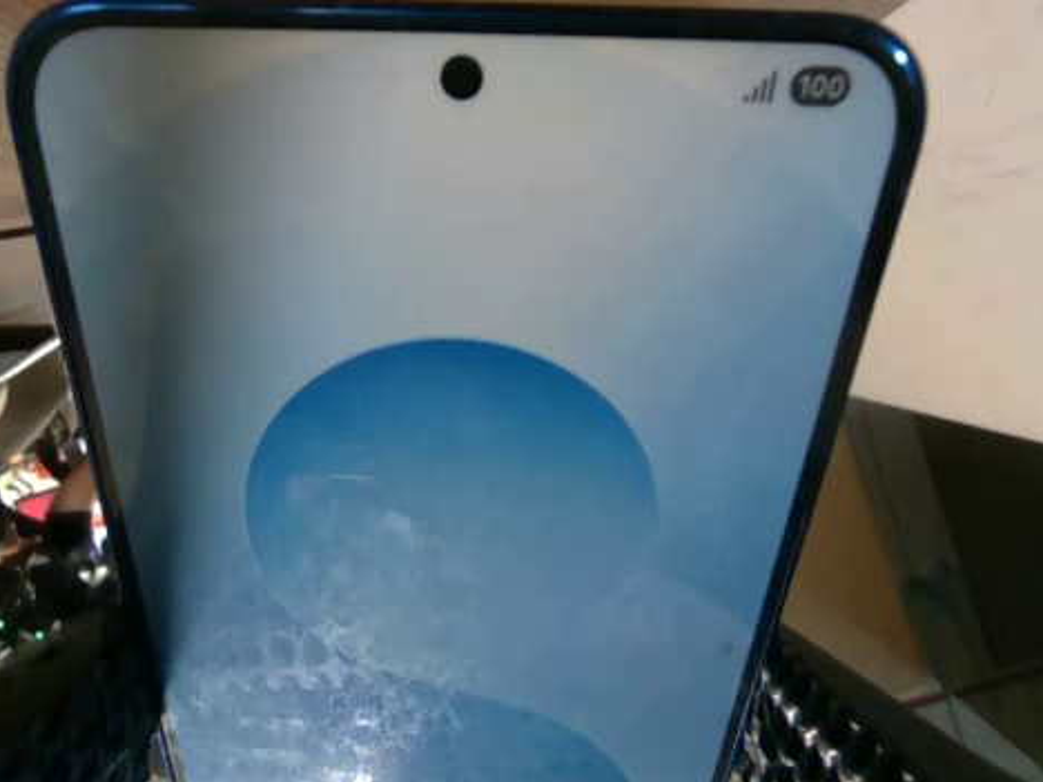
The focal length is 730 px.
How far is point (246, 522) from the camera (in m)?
0.076
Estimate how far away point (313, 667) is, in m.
0.084
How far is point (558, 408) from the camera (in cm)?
6.9
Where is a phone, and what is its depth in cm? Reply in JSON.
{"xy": [462, 246], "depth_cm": 6.3}
